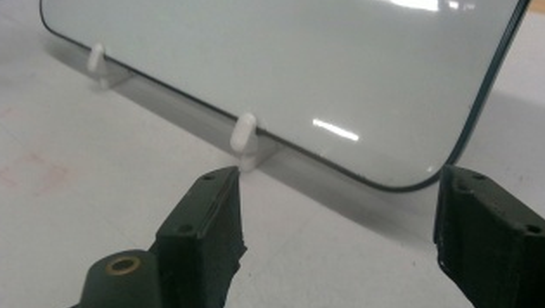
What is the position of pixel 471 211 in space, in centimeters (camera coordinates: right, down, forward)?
(4.5, 1.3, 8.0)

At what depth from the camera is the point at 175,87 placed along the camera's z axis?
266 millimetres

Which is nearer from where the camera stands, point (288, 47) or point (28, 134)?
point (288, 47)

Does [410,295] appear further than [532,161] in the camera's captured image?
No

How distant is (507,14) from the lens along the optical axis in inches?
5.87

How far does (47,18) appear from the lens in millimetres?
372

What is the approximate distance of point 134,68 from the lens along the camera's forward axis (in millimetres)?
293

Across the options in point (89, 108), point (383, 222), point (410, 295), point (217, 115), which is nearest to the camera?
point (410, 295)

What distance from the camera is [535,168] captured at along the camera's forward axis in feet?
0.676

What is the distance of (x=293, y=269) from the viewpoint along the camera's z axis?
0.184m

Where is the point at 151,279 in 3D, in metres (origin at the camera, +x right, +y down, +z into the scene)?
(-0.020, 0.021, 0.064)

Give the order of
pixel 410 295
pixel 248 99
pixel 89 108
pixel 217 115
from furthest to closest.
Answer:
pixel 89 108, pixel 217 115, pixel 248 99, pixel 410 295

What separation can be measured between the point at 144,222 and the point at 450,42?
7.25 inches

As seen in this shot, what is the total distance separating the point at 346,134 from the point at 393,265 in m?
0.069

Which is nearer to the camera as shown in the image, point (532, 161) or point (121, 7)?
point (532, 161)

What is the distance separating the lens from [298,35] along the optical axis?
207mm

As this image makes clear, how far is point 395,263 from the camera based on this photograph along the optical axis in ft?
0.584

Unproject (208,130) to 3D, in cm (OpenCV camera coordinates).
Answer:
(-4.5, -1.6, 27.3)

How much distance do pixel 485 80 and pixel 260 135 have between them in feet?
0.401

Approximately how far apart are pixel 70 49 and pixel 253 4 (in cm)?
25.4

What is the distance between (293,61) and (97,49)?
18.6 centimetres

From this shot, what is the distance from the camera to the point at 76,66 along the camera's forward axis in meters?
0.368

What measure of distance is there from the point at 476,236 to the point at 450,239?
0.035 feet
